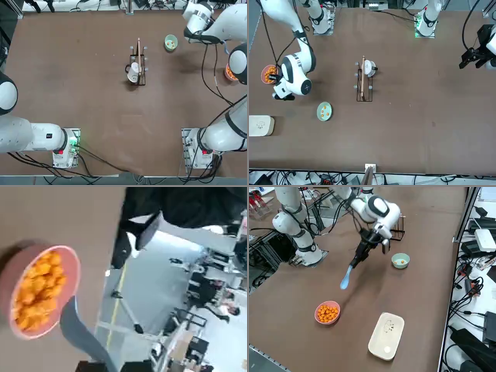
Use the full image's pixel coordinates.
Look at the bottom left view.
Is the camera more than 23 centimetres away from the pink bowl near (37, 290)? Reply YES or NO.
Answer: YES
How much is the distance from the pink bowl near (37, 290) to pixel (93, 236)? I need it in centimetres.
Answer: My estimate is 20.0 centimetres.
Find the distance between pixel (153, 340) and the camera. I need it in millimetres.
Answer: Its depth is about 2566 millimetres.
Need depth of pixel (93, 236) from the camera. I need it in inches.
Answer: Its depth is about 23.6 inches.
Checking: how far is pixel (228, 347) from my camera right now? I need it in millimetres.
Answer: It's 7013 millimetres away.
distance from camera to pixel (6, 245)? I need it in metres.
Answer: The camera is 0.401 metres from pixel (6, 245).
